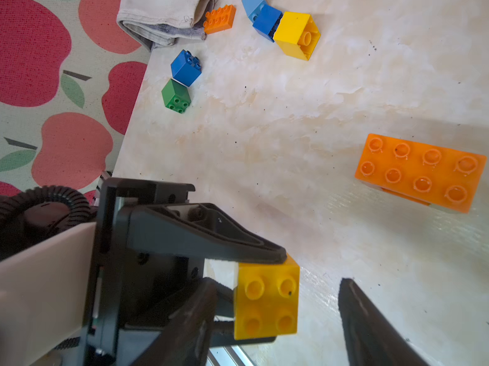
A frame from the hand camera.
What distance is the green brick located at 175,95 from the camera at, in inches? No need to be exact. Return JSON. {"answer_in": 14}
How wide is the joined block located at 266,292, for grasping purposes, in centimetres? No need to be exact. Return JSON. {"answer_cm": 3}
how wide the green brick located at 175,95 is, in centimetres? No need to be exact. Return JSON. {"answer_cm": 6}
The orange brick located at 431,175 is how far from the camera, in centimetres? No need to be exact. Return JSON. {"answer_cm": 13}
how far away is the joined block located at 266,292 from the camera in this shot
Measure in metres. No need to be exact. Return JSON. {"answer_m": 0.10}
